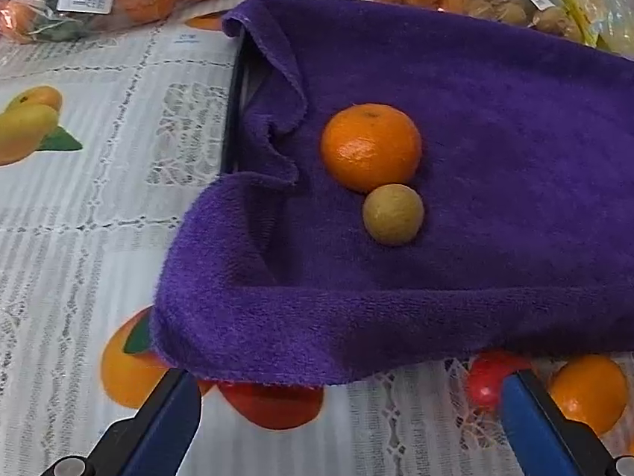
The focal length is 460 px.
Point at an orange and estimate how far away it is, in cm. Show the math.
Pixel: (369, 147)
Opposite edges: (322, 159), (419, 134)
Apparent span = √((419 − 322)² + (159 − 134)²) = 100 px
True span ≈ 4.2 cm
Depth = focal length × true span / apparent span = 460 × 4.2 / 100 = 19.3 cm
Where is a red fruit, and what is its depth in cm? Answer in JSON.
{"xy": [494, 366], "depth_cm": 15.0}
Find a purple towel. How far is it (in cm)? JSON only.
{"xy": [547, 245], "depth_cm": 20.6}
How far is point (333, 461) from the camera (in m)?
0.142
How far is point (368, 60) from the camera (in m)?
0.264
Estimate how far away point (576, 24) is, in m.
0.323
